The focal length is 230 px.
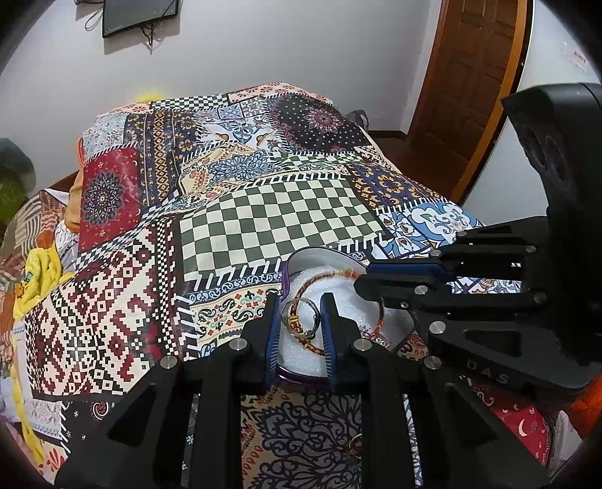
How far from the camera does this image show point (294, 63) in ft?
3.596

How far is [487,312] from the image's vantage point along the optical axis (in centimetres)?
7.1

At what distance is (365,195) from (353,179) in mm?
31

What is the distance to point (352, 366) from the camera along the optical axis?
0.231 feet

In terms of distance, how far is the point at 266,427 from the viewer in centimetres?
10.3

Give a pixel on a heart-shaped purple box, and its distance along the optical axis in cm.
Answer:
(288, 276), 15.3 cm

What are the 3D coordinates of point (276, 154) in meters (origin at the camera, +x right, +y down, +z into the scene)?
(-0.044, -0.153, 0.382)

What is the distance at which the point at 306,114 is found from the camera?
56.7cm

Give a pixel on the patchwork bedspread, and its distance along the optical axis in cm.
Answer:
[271, 214], 22.9 cm

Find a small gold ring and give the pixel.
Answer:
[355, 444]

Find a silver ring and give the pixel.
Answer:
(297, 300)

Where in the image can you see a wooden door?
[469, 76]

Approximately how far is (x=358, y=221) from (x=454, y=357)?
0.194 metres

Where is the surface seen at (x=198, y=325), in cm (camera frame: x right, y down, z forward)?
(-7.7, 6.2, 15.3)

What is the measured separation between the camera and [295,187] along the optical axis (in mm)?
256

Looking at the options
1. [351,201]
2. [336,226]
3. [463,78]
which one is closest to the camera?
[336,226]

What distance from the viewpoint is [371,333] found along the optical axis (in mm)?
134

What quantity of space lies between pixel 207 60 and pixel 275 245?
4.134 feet

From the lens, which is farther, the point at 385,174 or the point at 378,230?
the point at 385,174

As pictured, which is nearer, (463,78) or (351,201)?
(351,201)

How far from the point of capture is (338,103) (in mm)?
1457

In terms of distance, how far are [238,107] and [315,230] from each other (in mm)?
539
